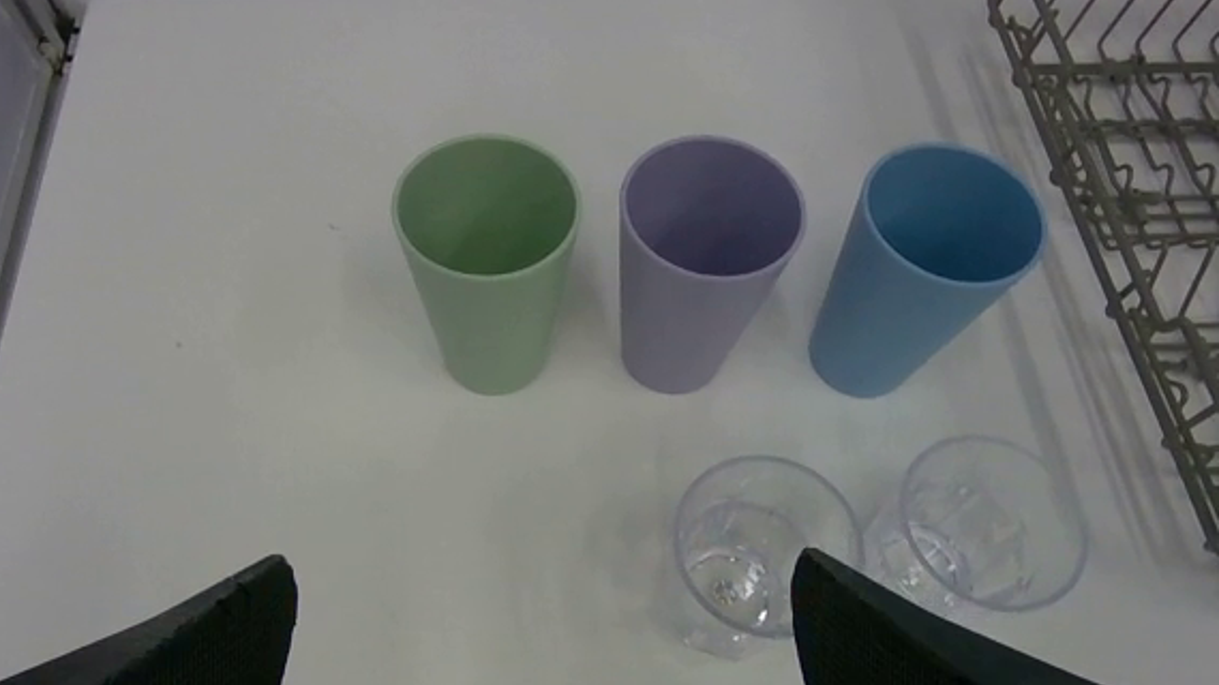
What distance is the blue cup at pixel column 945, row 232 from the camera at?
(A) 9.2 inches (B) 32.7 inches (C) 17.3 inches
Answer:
C
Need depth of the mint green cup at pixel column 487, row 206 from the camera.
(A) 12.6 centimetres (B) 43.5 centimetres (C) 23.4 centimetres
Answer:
B
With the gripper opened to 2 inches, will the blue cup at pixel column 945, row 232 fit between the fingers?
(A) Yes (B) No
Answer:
B
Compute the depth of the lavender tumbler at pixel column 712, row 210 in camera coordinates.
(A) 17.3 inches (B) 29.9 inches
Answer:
A
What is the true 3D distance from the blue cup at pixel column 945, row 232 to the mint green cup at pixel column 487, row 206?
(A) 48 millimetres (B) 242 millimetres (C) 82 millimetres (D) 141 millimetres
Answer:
B
